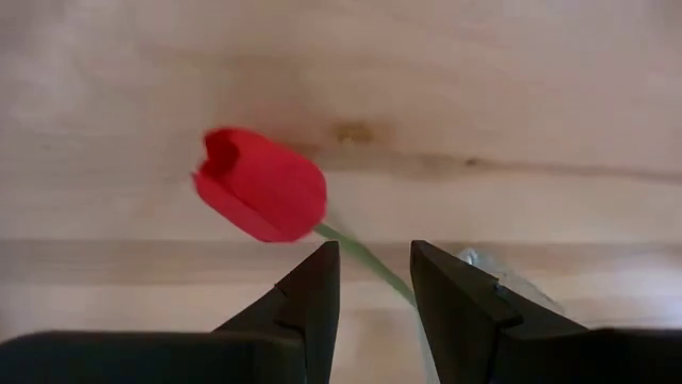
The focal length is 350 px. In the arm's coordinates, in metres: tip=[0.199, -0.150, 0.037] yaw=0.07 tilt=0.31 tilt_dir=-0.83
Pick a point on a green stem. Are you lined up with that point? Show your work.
Green stem: pixel (354, 246)
Where the gripper would land: (345, 178)
Gap right in the picture ≈ 0.003 m
Gap up in the picture ≈ -0.038 m
Picture right, in the arm's axes = (cos(yaw), sin(yaw)) = (cos(0.07), sin(0.07)) = (0.998, 0.070)
Picture up, in the arm's axes = (-sin(yaw), cos(yaw)) = (-0.070, 0.998)
Move = gap right · picture right + gap up · picture up = 0.003 · (0.998, 0.070) + (-0.038) · (-0.070, 0.998) = (0.006, -0.038) m
New position = tip + move = (0.199, -0.150) + (0.006, -0.038) = (0.205, -0.188) m
Distance to move = √(0.006² + (-0.038)²) = 0.038 m
Lined up (within 0.02 m)? 0.038 ≥ 0.02, so no
